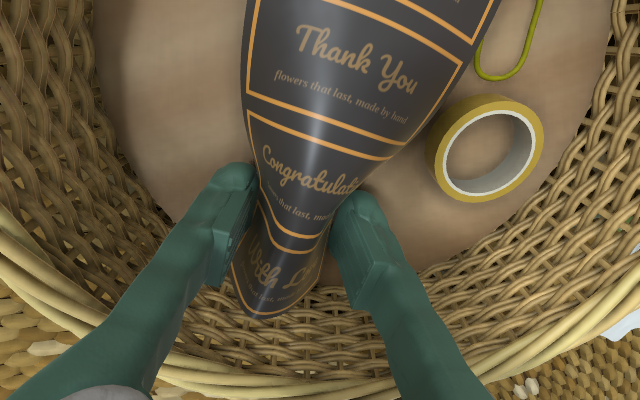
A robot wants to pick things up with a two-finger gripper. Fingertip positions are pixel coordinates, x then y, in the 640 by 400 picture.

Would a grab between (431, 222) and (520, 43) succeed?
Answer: Yes

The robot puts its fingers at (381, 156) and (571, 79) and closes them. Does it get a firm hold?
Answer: Yes

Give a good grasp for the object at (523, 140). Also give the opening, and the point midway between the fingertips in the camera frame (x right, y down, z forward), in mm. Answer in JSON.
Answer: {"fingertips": [[422, 203], [543, 78]], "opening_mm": 66, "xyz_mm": [66, -22, 140]}

